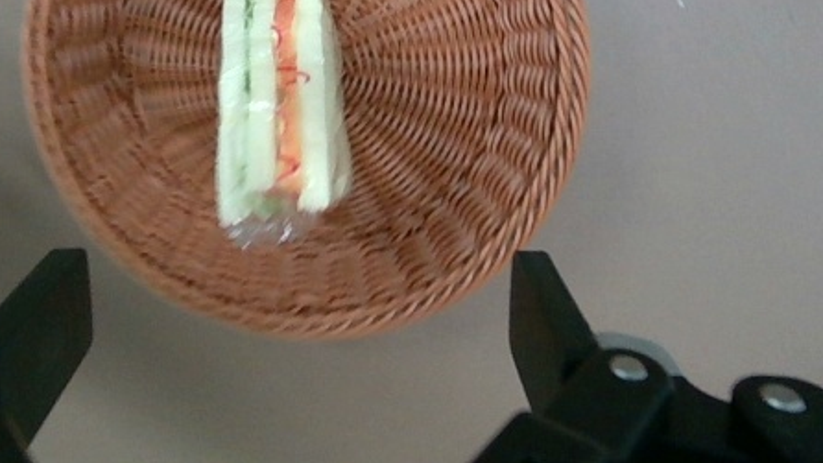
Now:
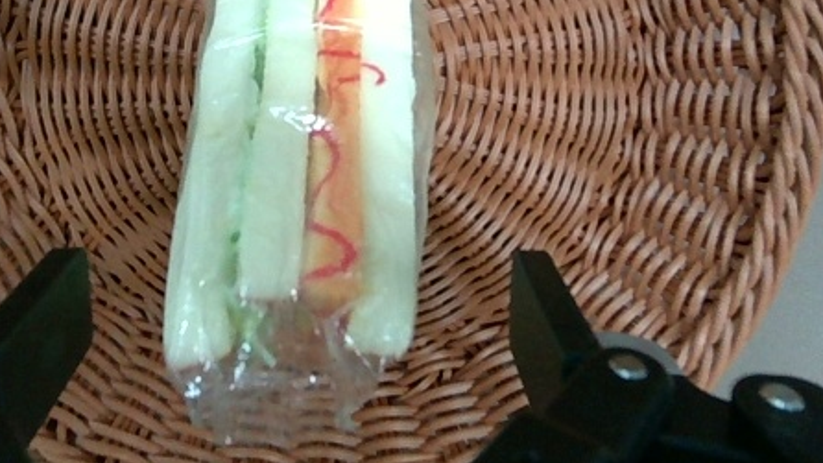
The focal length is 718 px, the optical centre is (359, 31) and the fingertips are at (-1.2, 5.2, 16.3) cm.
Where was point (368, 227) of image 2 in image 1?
[303, 154]
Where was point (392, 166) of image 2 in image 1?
[314, 124]
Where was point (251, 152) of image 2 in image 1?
[247, 127]
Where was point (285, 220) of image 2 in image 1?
[265, 156]
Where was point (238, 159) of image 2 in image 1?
[242, 131]
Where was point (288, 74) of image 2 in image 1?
[261, 85]
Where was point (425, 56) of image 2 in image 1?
[331, 61]
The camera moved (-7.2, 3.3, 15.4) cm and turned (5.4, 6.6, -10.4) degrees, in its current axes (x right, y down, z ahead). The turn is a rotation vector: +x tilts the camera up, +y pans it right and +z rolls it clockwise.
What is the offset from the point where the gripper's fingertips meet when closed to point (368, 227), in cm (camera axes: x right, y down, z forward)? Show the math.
In image 1: (303, 154)
Lens distortion: small
Without the rotation = (303, 154) rotated by (-5.4, -6.6, 10.4) degrees = (188, 207)
Parallax in x = 188 − 368 = -180 px
Pixels from centre = 188 − 359 = -171 px
Depth = (focal length × move right − pixels from centre × move ahead) / parallax = (718 × (-7.2) − (-171) × 15.4) / (-180) = (-5169.6 − (-2633.4)) / (-180) = -2536.2 / (-180) = 14.1 cm
Right of the camera = (x − centre x) × depth / focal length = (368 − 359) × 14.1 / 718 = 0.2 cm
Down from the camera = (y − centre y) × depth / focal length = (227 − 31) × 14.1 / 718 = 3.8 cm
From the fingertips = (right, down, depth) − fingertips = (0.2, 3.8, 14.1) − (-1.2, 5.2, 16.3) = (1.4, -1.4, -2.2) cm
Would closing now pinch that exact spot? maybe
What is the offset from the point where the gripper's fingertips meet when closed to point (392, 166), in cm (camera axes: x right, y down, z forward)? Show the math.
In image 1: (314, 124)
Lens distortion: small
Without the rotation = (314, 124) rotated by (-5.4, -6.6, 10.4) degrees = (206, 178)
Parallax in x = 206 − 392 = -186 px
Pixels from centre = 206 − 359 = -153 px
Depth = (focal length × move right − pixels from centre × move ahead) / parallax = (718 × (-7.2) − (-153) × 15.4) / (-186) = (-5169.6 − (-2356.2)) / (-186) = -2813.4 / (-186) = 15.1 cm
Right of the camera = (x − centre x) × depth / focal length = (392 − 359) × 15.1 / 718 = 0.7 cm
Down from the camera = (y − centre y) × depth / focal length = (166 − 31) × 15.1 / 718 = 2.8 cm
From the fingertips = (right, down, depth) − fingertips = (0.7, 2.8, 15.1) − (-1.2, 5.2, 16.3) = (1.9, -2.4, -1.2) cm
Would closing now pinch that exact spot? no
